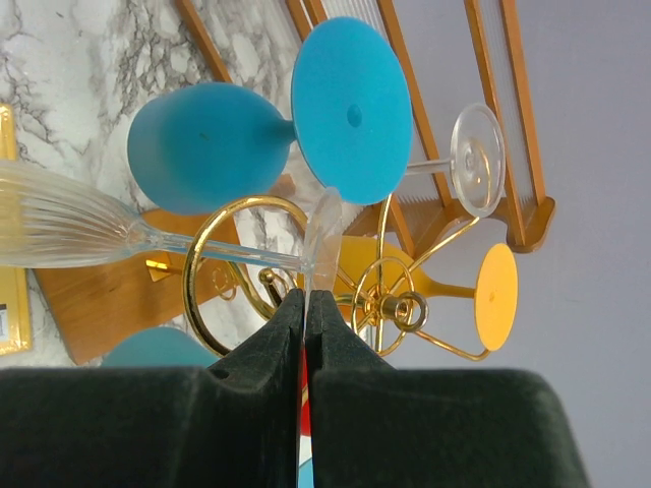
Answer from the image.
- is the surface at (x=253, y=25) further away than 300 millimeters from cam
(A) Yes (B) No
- (A) Yes
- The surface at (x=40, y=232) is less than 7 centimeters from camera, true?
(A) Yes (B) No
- (B) No
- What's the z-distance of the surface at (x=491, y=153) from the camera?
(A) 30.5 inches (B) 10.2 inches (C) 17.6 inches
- (B) 10.2 inches
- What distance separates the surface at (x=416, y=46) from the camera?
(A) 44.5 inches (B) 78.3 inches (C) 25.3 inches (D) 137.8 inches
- (C) 25.3 inches
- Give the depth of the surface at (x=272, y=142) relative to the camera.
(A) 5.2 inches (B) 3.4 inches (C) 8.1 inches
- (C) 8.1 inches
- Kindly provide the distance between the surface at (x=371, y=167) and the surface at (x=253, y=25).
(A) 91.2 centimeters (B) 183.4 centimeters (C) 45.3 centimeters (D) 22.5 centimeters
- (C) 45.3 centimeters
